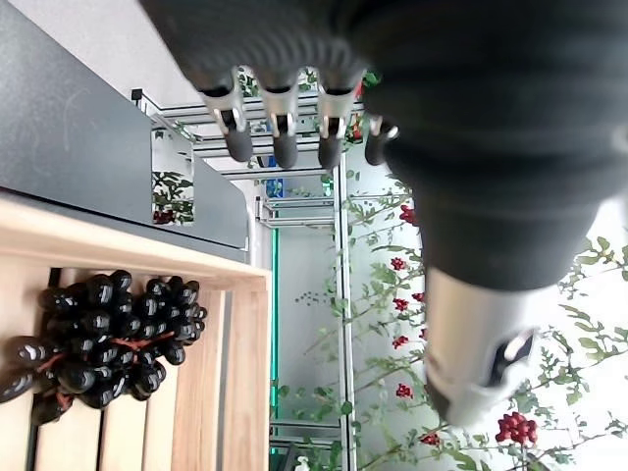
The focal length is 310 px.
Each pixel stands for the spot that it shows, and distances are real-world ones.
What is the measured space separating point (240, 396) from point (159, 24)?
0.377 metres

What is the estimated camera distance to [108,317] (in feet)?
0.723

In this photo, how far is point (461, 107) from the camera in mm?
51

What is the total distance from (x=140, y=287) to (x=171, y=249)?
0.151 metres

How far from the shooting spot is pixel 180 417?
369 mm

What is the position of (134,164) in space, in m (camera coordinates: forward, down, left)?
(0.360, -0.103, 0.215)

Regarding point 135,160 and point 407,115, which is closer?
point 407,115

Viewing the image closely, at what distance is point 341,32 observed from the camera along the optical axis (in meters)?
0.067

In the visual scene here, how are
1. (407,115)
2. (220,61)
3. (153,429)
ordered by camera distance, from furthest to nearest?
1. (153,429)
2. (220,61)
3. (407,115)

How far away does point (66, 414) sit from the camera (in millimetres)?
236

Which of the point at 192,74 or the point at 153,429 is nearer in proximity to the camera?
the point at 192,74

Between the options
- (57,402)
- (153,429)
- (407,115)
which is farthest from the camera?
(153,429)

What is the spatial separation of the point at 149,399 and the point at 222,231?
30.5 centimetres

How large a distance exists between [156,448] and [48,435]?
14.3 centimetres

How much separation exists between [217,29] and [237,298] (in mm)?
356

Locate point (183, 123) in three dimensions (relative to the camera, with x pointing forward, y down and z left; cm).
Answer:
(124.2, -52.3, 55.2)

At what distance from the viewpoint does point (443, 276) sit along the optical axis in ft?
0.222

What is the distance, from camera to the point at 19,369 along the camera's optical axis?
0.193m

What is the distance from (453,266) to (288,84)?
0.107 meters

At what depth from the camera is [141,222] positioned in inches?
14.27

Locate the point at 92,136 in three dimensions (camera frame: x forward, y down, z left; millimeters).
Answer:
(306, -115, 225)

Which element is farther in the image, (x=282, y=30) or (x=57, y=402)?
(x=57, y=402)

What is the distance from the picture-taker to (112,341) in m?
0.236
